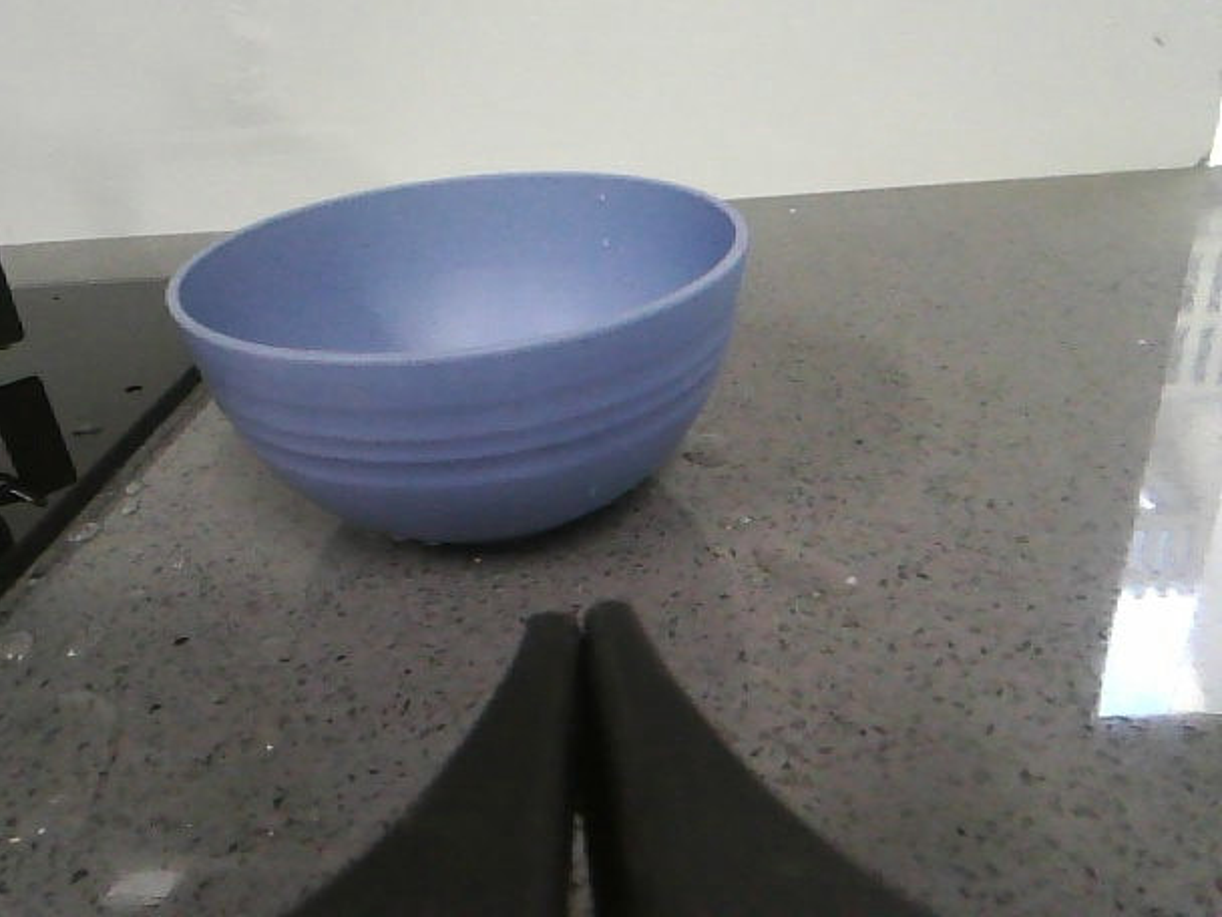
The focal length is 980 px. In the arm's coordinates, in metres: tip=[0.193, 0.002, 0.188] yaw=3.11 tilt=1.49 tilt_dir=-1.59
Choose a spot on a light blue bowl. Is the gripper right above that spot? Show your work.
Light blue bowl: pixel (465, 358)
Where the gripper would land: below the picture
Error right in the picture ≈ -0.024 m
Error up in the picture ≈ 0.090 m
Picture right, in the arm's axes = (cos(yaw), sin(yaw)) = (cos(3.11), sin(3.11)) = (-1.000, 0.032)
Picture up, in the arm's axes = (-sin(yaw), cos(yaw)) = (-0.032, -1.000)
Move = error right × picture right + error up × picture up = -0.024 × (-1.000, 0.032) + 0.090 × (-0.032, -1.000) = (0.021, -0.091) m
Target = tip + move = (0.193, 0.002) + (0.021, -0.091) = (0.214, -0.089) m
Length of the move = √(0.021² + (-0.091)²) = 0.093 m
Lined up (within 0.02 m)? 0.093 ≥ 0.02, so no
